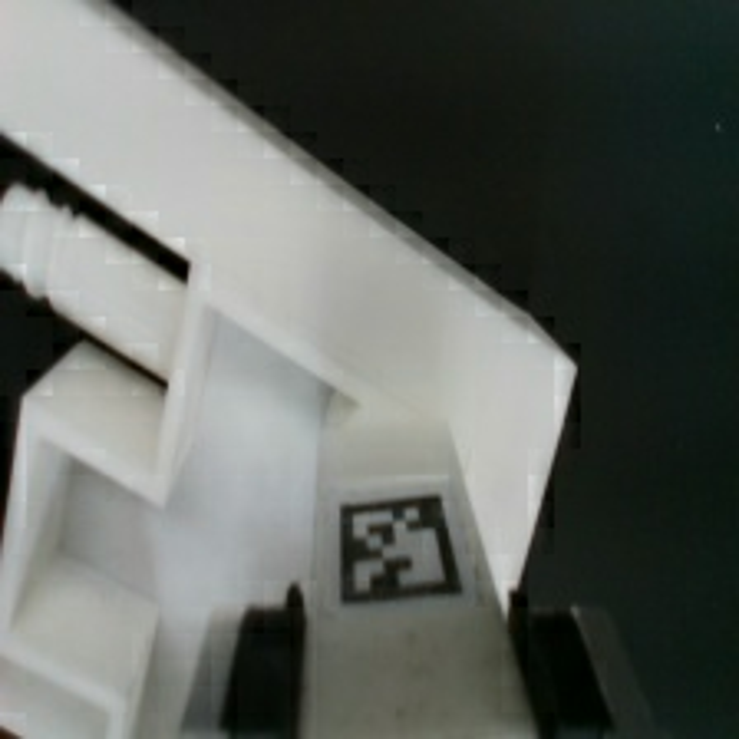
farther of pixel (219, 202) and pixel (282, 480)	pixel (282, 480)
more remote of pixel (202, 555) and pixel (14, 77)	pixel (202, 555)
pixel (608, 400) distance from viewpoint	161 millimeters
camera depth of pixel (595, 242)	153 millimeters
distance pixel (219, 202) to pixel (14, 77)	43 millimeters
